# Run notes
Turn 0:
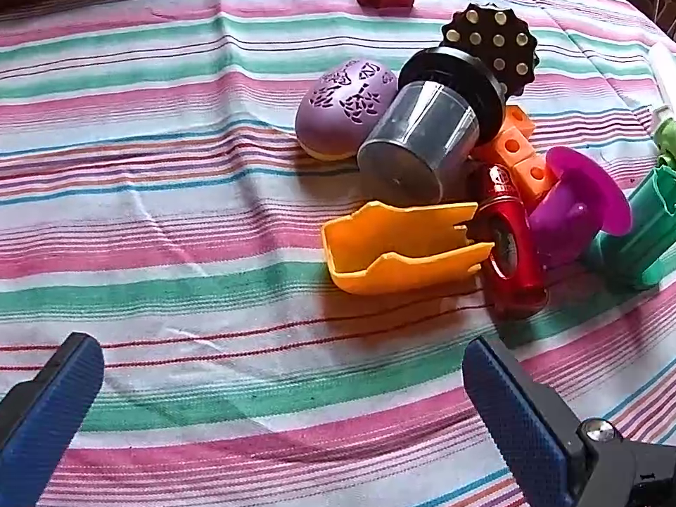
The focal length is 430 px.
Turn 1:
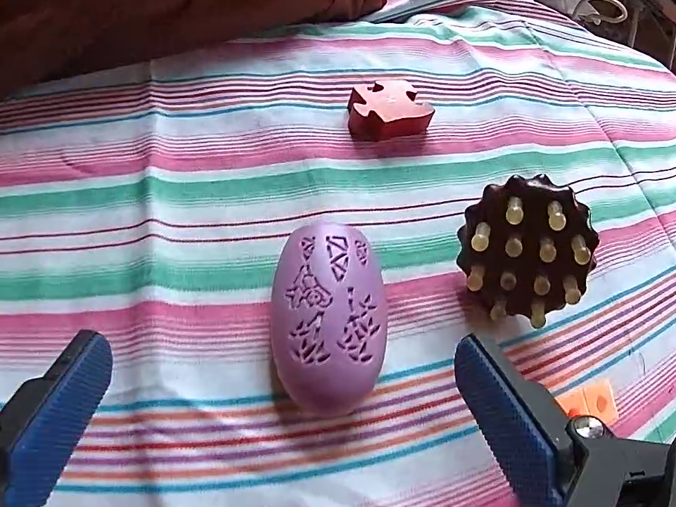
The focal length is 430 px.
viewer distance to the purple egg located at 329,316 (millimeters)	141
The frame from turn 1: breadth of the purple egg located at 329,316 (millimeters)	42
